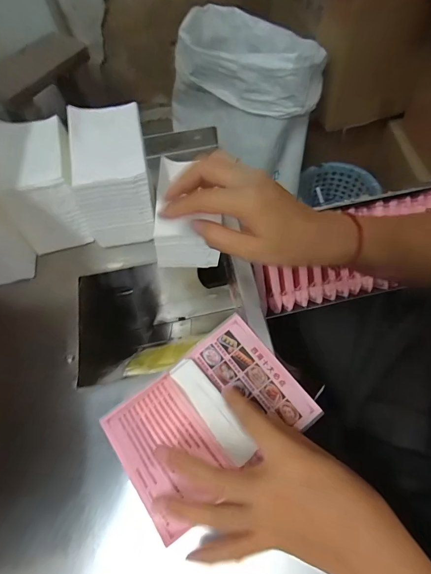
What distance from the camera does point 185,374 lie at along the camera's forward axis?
297 mm

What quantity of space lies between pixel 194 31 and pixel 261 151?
1.195 feet

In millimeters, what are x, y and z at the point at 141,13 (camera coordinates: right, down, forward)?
(-271, -1014, 1236)

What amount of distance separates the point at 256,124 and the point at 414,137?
590 millimetres

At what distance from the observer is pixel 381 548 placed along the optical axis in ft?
0.61

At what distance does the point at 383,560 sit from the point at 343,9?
3.071 ft

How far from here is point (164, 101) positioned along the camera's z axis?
1.55 metres

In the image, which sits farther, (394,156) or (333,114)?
(394,156)

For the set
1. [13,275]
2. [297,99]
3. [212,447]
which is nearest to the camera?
[212,447]

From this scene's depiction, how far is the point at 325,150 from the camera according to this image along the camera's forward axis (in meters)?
1.09

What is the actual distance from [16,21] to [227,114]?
95.7 centimetres

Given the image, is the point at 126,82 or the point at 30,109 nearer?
the point at 30,109

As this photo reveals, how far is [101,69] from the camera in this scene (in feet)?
4.50

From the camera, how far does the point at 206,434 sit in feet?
0.87

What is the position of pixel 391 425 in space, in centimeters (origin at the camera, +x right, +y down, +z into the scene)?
(19.5, 15.4, 34.5)

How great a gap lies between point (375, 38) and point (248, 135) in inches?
14.04

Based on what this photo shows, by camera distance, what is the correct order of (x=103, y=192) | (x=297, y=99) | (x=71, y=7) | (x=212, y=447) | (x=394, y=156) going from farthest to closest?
(x=71, y=7)
(x=394, y=156)
(x=297, y=99)
(x=103, y=192)
(x=212, y=447)

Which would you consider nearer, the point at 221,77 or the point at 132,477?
the point at 132,477

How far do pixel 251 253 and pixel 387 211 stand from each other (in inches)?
10.82

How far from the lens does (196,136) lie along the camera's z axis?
438mm

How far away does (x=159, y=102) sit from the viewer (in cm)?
155.4

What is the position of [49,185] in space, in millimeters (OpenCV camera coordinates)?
(-156, -95, 313)

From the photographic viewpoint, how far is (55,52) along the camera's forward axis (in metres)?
1.16
